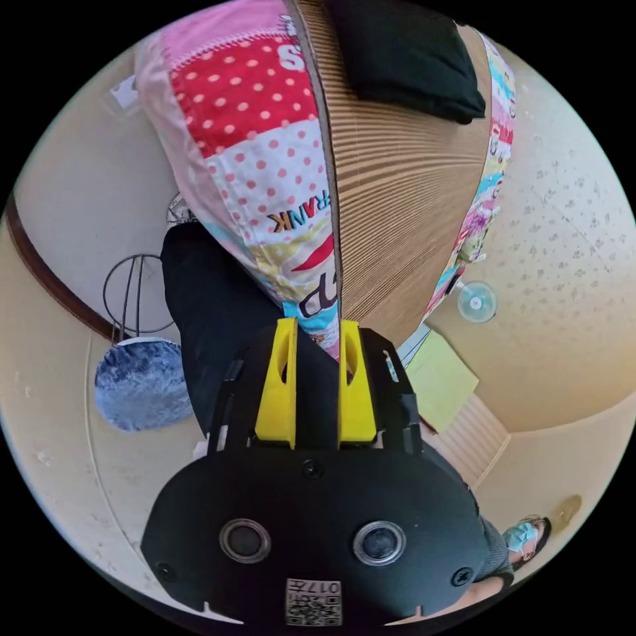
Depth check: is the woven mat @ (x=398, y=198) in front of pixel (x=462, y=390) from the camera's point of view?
Yep

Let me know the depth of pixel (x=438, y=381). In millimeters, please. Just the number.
2159

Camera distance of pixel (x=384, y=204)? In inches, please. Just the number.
12.1

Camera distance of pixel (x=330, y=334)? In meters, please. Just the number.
0.479

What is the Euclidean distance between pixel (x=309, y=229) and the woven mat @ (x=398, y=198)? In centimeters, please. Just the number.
23.9

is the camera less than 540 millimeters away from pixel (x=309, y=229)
Yep

